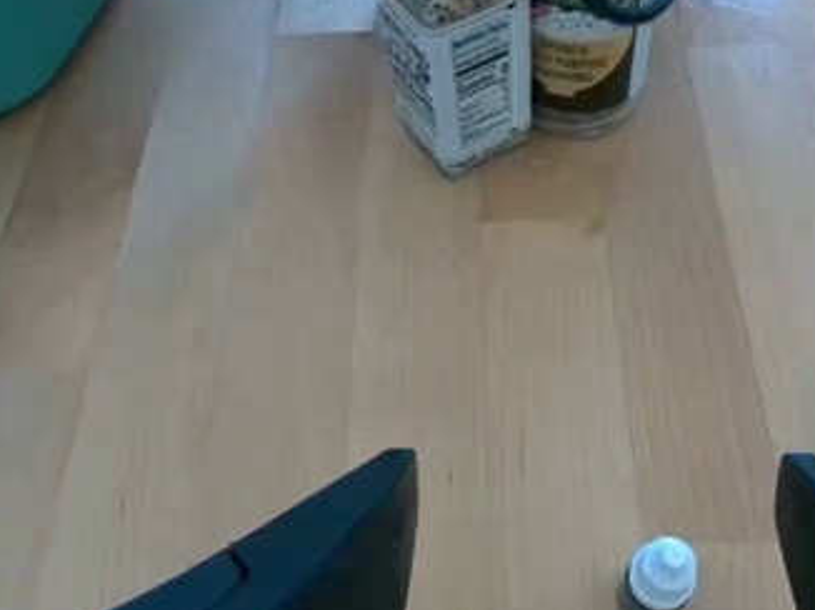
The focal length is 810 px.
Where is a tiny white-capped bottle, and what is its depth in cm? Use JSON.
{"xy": [658, 581], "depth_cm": 21.1}
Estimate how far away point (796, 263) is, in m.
0.307
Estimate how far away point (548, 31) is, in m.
0.293
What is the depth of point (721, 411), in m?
0.276
